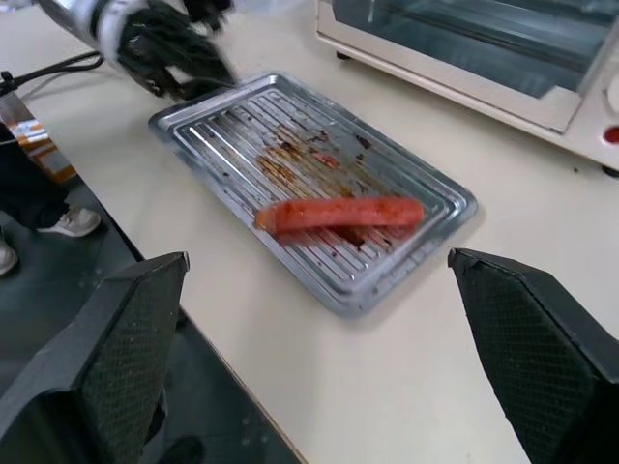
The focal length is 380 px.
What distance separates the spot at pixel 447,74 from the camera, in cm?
36.0cm.

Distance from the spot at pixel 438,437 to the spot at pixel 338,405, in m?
0.052m.

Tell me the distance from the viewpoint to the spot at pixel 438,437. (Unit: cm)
19.0cm.

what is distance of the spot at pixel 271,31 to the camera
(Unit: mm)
526mm.

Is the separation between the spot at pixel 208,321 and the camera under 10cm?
No.

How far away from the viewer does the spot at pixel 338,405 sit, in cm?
20.5cm.

